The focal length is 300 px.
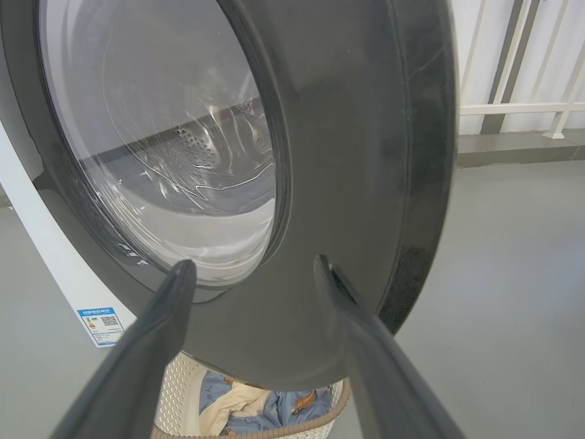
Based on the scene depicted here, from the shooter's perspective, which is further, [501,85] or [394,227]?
[501,85]

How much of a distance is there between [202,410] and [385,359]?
508 millimetres

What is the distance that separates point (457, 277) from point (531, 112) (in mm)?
1048

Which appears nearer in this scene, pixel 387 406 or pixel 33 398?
pixel 387 406

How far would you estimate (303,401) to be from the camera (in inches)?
17.41

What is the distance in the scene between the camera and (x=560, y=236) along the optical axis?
900mm

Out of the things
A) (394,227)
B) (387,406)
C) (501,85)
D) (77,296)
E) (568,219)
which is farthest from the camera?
(501,85)

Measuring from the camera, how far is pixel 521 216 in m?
0.99

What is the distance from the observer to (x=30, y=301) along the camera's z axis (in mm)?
673

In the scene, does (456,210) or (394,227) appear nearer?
(394,227)

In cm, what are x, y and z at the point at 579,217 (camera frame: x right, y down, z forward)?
(88.8, -0.7, 98.0)

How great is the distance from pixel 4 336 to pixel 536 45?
1.94 meters

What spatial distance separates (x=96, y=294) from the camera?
18.79 inches

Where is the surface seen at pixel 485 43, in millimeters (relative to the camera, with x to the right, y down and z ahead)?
(765, -697, 1219)

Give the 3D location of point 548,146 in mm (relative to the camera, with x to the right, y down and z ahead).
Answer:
(1074, -310, 1326)

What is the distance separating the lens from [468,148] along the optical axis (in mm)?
1341

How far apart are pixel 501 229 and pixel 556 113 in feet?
2.80

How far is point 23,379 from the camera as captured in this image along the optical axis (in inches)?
20.09

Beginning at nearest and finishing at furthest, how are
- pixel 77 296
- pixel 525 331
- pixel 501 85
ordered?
pixel 77 296 → pixel 525 331 → pixel 501 85

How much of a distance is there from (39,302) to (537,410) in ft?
3.35

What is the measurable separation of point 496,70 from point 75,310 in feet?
5.42

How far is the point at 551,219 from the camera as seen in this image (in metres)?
0.98

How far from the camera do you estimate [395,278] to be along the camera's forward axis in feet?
0.41
